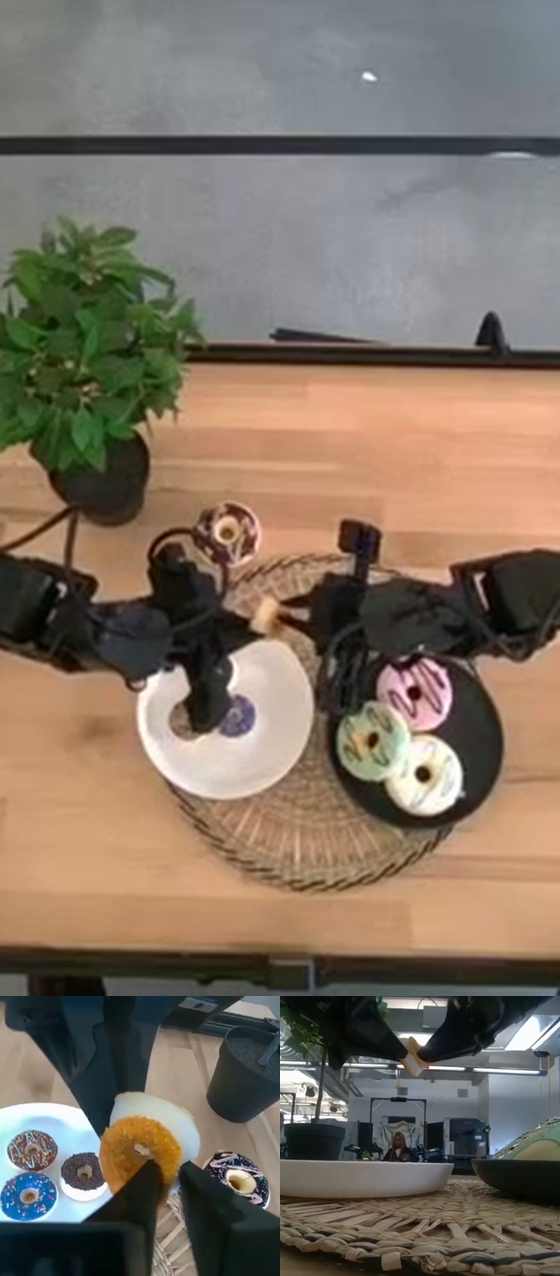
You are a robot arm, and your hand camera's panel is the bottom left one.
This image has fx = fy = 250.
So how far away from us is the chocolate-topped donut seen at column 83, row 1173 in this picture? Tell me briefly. Around 0.248 m.
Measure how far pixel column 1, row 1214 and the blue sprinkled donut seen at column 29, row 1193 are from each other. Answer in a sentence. It comes to 0.034 m.
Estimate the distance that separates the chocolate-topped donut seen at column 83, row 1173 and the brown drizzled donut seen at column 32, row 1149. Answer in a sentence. It's about 0.058 m.
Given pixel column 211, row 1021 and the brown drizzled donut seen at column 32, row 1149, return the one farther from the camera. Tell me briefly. Pixel column 211, row 1021.
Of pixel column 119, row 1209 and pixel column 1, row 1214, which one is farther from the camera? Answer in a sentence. Pixel column 1, row 1214 is the farther one.
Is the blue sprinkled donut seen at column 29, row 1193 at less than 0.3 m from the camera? Yes
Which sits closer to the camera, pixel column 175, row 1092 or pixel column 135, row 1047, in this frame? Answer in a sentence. It looks like pixel column 135, row 1047 is nearer.
